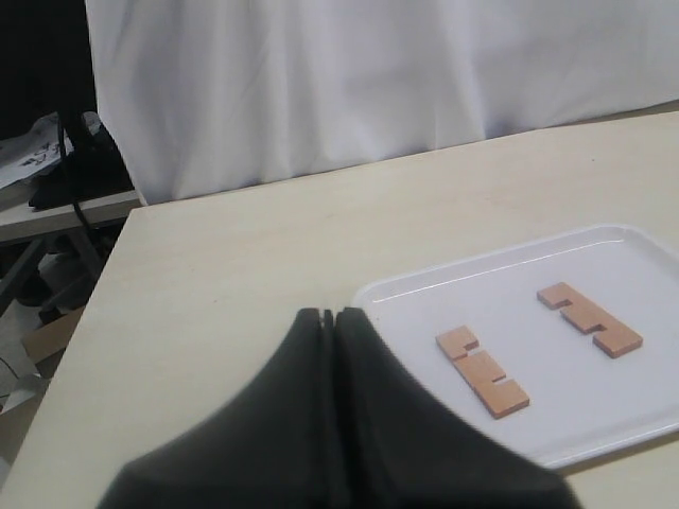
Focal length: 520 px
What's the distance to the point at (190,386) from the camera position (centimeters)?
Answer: About 37.4 centimeters from the camera.
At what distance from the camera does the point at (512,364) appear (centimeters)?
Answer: The point at (512,364) sits about 35.7 centimeters away.
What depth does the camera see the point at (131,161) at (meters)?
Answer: Roughly 0.649 meters from the viewpoint.
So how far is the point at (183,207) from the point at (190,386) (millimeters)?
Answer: Approximately 327 millimeters.
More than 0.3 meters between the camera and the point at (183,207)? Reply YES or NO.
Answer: YES
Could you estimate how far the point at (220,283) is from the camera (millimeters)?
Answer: About 495 millimeters from the camera.
